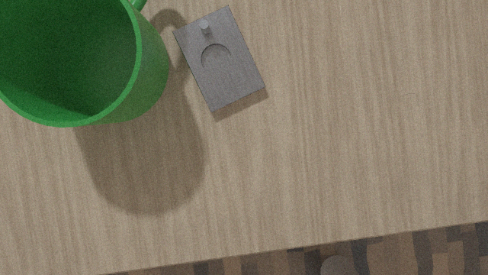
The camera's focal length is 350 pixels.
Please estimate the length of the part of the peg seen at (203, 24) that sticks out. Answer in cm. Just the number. 1.5
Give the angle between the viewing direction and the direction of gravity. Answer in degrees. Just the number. 5
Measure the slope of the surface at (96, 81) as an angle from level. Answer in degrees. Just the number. 0
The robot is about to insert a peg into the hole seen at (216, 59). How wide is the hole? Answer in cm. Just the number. 2.4
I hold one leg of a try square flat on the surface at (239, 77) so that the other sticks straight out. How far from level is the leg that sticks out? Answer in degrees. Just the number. 90
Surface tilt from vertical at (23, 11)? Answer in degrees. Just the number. 0
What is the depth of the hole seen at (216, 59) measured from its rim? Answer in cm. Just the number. 0.6
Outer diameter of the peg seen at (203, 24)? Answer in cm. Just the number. 0.7
